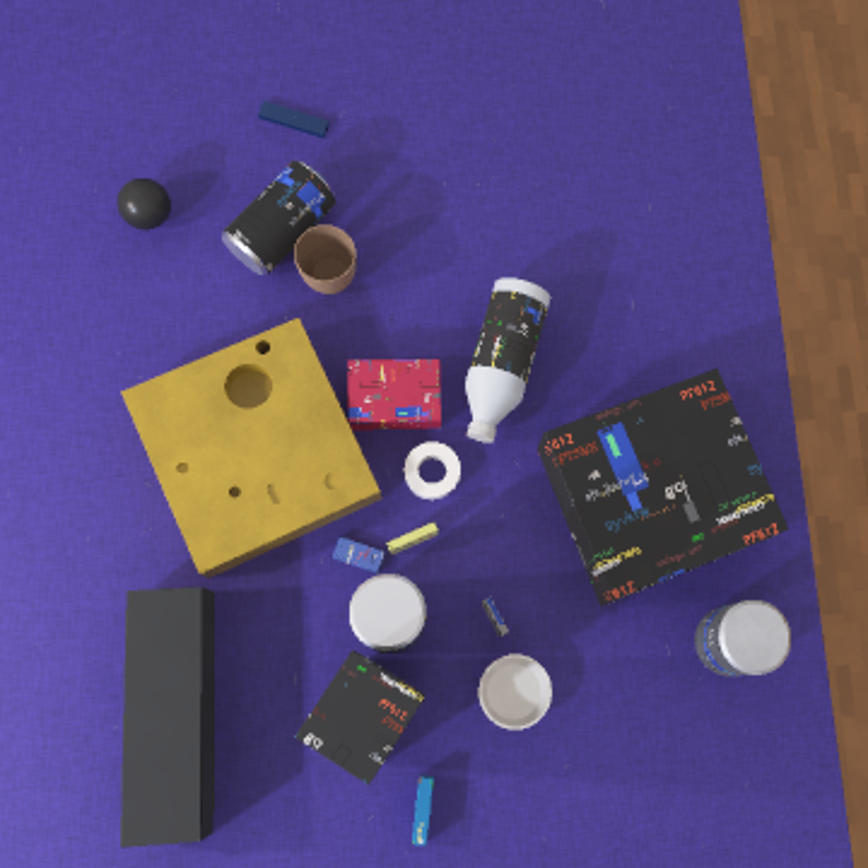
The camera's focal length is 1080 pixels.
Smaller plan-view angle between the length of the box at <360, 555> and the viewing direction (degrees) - 71 deg
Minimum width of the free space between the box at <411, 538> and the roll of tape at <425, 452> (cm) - 3.1 centimetres
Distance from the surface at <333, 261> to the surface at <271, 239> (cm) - 8.4 centimetres
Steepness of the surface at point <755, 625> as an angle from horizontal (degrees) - 0 deg
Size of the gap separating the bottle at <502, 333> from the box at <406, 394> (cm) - 2.7 centimetres
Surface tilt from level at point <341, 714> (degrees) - 0 deg
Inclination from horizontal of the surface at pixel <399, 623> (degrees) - 0 deg
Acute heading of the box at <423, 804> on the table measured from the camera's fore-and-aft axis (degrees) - 6 deg
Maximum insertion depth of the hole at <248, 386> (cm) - 2.6 centimetres
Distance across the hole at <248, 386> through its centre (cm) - 5.0 centimetres
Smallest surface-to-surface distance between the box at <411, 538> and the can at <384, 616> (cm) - 3.1 centimetres
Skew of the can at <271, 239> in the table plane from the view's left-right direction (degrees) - 50 deg
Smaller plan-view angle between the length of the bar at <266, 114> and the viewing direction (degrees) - 73 deg
